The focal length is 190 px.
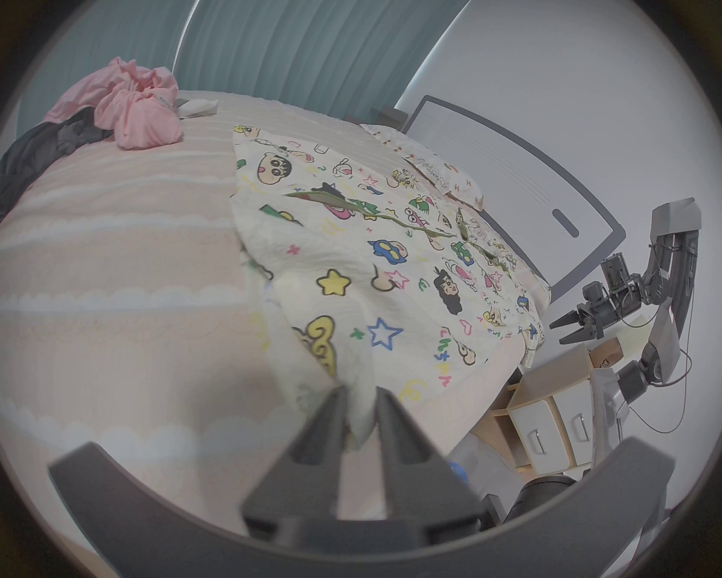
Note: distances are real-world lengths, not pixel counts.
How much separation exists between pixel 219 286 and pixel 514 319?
37.8cm

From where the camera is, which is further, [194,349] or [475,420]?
[475,420]

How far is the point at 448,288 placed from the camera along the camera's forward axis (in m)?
0.222

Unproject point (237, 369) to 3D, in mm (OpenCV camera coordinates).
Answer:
(-62, 41, 84)

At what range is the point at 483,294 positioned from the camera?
263 millimetres

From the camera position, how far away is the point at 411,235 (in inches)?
10.41

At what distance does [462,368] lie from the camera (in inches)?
5.68

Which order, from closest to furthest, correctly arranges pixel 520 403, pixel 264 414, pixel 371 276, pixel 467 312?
1. pixel 264 414
2. pixel 371 276
3. pixel 467 312
4. pixel 520 403

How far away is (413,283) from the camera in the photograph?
18.8cm

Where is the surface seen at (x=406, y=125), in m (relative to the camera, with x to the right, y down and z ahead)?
(0.350, -1.226, 1.182)

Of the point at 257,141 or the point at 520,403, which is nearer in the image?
the point at 257,141

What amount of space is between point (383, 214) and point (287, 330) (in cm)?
21.3

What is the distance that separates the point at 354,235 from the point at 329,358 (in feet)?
0.432

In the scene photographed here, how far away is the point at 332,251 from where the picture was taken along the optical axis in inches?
4.53

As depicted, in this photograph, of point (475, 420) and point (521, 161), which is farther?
point (521, 161)

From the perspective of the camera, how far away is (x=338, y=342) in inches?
3.87

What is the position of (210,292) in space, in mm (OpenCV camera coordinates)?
(-90, 2, 100)

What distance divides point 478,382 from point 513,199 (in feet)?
3.320

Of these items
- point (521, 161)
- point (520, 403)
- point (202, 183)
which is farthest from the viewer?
point (521, 161)

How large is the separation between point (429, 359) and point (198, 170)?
29.7cm

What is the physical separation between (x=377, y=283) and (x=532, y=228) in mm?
1006

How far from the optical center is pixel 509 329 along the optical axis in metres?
0.234

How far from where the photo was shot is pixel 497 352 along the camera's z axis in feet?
0.657
